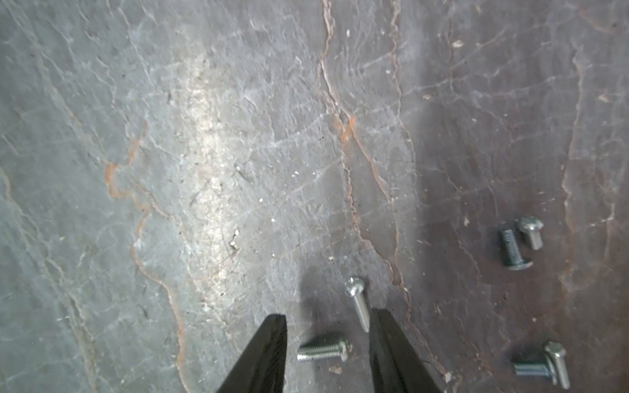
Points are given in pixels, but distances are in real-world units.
<question>Point (490,151) is how far from point (523,7)? Roughly is fine. Reply in plain English.</question>
<answer>The 3D distance between point (523,7) and point (490,151) comes to 6 cm.</answer>
<question>I need to know which is nearer the camera, point (486,379) or point (523,7). Reply in plain English.</question>
<answer>In the depth comparison of point (486,379) and point (523,7), the closer one is point (523,7).</answer>
<question>Is point (484,297) nearer to the camera than point (405,364), or the other way round? Reply in plain English.</question>
<answer>The nearer to the camera, of point (405,364) and point (484,297), is point (405,364).</answer>
